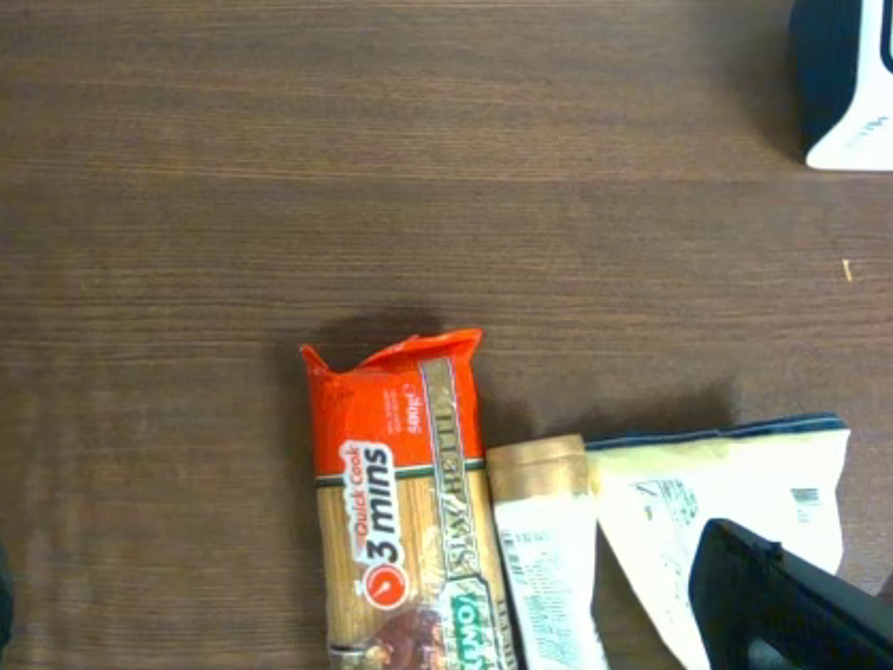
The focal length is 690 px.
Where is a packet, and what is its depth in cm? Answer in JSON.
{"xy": [418, 615], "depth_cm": 31.1}
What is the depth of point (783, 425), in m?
0.342
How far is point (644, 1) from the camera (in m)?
0.446
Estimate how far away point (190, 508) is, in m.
0.351
